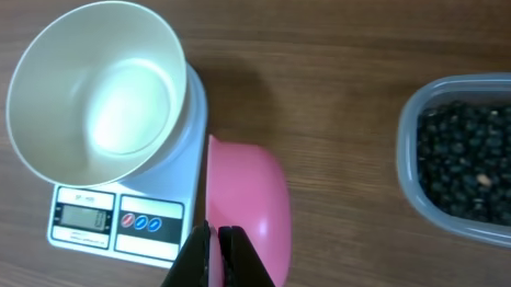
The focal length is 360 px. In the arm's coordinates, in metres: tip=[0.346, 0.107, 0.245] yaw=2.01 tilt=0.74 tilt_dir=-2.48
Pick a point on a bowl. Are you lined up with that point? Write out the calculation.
Bowl: at (501, 87)
Spot straight below the gripper: (273, 227)
Offset right in the image: about 0.176 m
Offset up in the image: about 0.103 m
Image right, in the arm's axes = (cos(yaw), sin(yaw)) = (cos(2.01), sin(2.01)) = (-0.425, 0.905)
Image up, in the arm's axes = (-sin(yaw), cos(yaw)) = (-0.905, -0.425)
Move = offset right * image right + offset up * image up = 0.176 * (-0.425, 0.905) + 0.103 * (-0.905, -0.425) = (-0.168, 0.116) m
Target = tip + move = (0.346, 0.107) + (-0.168, 0.116) = (0.178, 0.223) m
Length of the move = sqrt((-0.168)^2 + 0.116^2) = 0.204 m
Lined up (within 0.02 m)? 0.204 >= 0.02, so no
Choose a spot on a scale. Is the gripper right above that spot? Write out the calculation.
Scale: at (124, 219)
Spot straight below the gripper: (273, 227)
Offset right in the image: about -0.143 m
Offset up in the image: about 0.005 m
Image right, in the arm's axes = (cos(yaw), sin(yaw)) = (cos(2.01), sin(2.01)) = (-0.425, 0.905)
Image up, in the arm's axes = (-sin(yaw), cos(yaw)) = (-0.905, -0.425)
Move = offset right * image right + offset up * image up = -0.143 * (-0.425, 0.905) + 0.005 * (-0.905, -0.425) = (0.056, -0.132) m
Target = tip + move = (0.346, 0.107) + (0.056, -0.132) = (0.402, -0.025) m
Length of the move = sqrt(0.056^2 + (-0.132)^2) = 0.143 m
Lined up (within 0.02 m)? 0.143 >= 0.02, so no
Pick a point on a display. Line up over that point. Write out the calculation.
Display: at (87, 218)
Spot straight below the gripper: (273, 227)
Offset right in the image: about -0.184 m
Offset up in the image: about 0.006 m
Image right, in the arm's axes = (cos(yaw), sin(yaw)) = (cos(2.01), sin(2.01)) = (-0.425, 0.905)
Image up, in the arm's axes = (-sin(yaw), cos(yaw)) = (-0.905, -0.425)
Move = offset right * image right + offset up * image up = -0.184 * (-0.425, 0.905) + 0.006 * (-0.905, -0.425) = (0.073, -0.169) m
Target = tip + move = (0.346, 0.107) + (0.073, -0.169) = (0.419, -0.062) m
Length of the move = sqrt(0.073^2 + (-0.169)^2) = 0.184 m
Lined up to begin with (within 0.02 m)? 0.184 >= 0.02, so no
